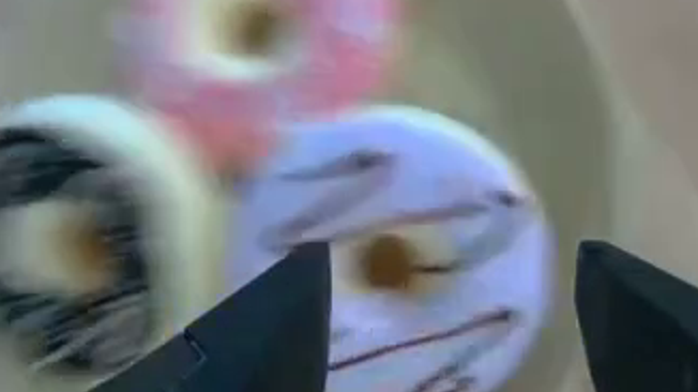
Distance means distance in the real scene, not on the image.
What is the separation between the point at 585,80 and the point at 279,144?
3.56 inches

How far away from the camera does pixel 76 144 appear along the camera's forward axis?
182 millimetres

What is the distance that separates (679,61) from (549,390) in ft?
0.338

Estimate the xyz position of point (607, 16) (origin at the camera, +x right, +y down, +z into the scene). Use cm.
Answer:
(7.8, -5.4, 20.3)

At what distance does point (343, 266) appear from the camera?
17.3 centimetres

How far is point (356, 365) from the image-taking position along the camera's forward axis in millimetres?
177

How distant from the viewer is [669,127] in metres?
0.195

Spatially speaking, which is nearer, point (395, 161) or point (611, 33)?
point (395, 161)

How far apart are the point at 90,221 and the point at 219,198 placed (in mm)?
37

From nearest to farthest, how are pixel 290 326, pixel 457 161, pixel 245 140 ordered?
pixel 290 326
pixel 457 161
pixel 245 140

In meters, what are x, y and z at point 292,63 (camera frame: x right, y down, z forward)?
(-0.015, -0.037, 0.194)

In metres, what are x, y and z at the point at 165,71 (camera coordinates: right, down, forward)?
(-0.051, -0.035, 0.201)

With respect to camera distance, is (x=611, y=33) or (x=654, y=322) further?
(x=611, y=33)

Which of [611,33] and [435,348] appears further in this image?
[611,33]

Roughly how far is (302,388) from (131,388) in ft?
0.087

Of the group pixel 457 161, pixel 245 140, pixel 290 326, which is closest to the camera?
pixel 290 326

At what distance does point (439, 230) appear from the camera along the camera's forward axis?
17.0 cm

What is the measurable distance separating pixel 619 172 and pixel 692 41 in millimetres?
44

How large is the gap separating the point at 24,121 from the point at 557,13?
0.148 metres

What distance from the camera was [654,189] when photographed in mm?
195

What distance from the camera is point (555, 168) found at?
0.203m

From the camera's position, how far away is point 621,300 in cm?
8.7

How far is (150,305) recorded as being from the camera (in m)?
0.190
